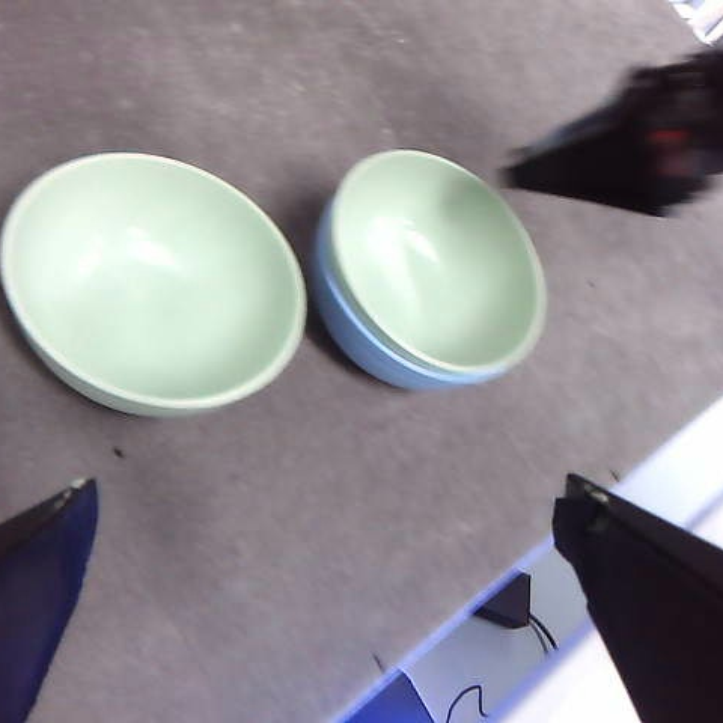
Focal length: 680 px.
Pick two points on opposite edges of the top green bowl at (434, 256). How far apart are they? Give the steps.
Real span ≈ 14.6 cm
Edges: (360, 163), (513, 363)
Apparent span = √((513 - 360)² + (363 - 163)²) = 252 px
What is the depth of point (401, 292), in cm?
45.0
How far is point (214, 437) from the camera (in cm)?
35.5
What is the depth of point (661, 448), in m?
0.501
